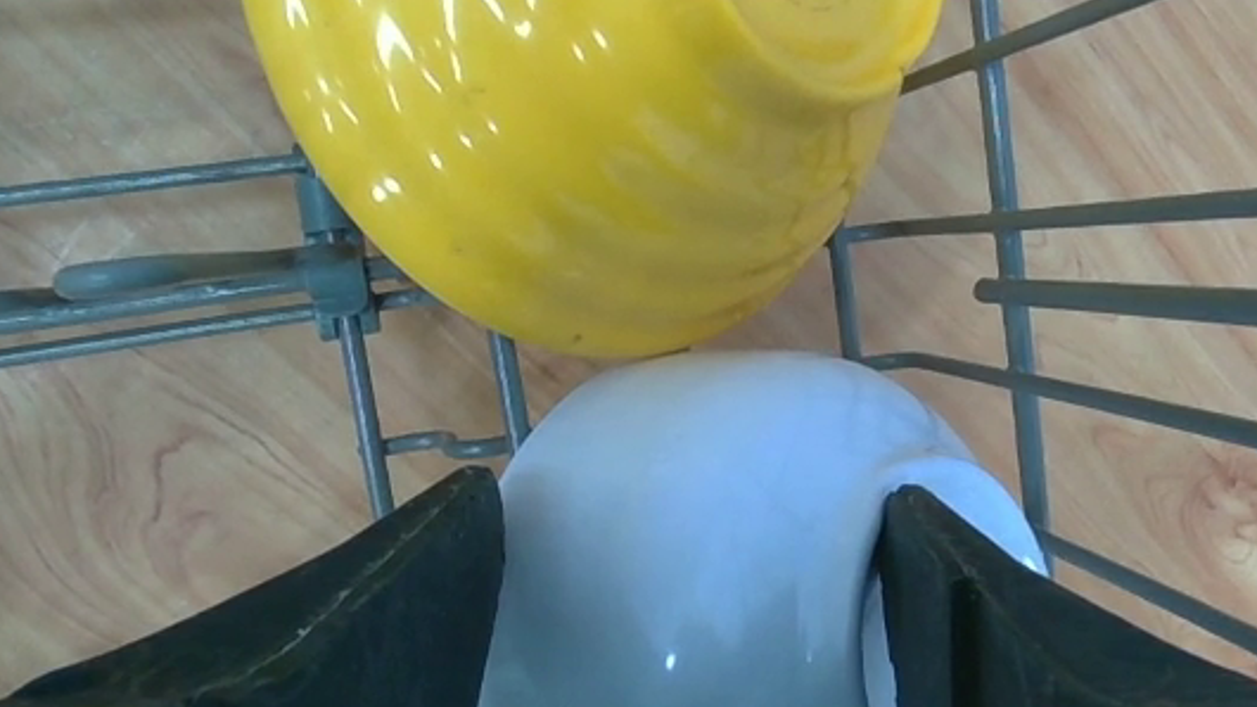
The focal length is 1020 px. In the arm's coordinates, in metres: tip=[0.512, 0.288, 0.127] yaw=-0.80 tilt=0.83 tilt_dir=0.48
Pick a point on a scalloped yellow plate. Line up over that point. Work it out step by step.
Scalloped yellow plate: pixel (594, 8)
Spot straight below the gripper: (686, 498)
Gap right in the picture ~ -0.014 m
Gap up in the picture ~ 0.066 m
Picture right, in the arm's axes = (cos(yaw), sin(yaw)) = (cos(-0.80), sin(-0.80)) = (0.697, -0.717)
Picture up, in the arm's axes = (-sin(yaw), cos(yaw)) = (0.717, 0.697)
Move = gap right * picture right + gap up * picture up = -0.014 * (0.697, -0.717) + 0.066 * (0.717, 0.697) = (0.038, 0.056) m
Goal = tip + move = (0.512, 0.288) + (0.038, 0.056) = (0.550, 0.344) m
Length of the move = sqrt(0.038**2 + 0.056**2) = 0.068 m
Already lined up (within 0.02 m)? 0.068 >= 0.02, so no
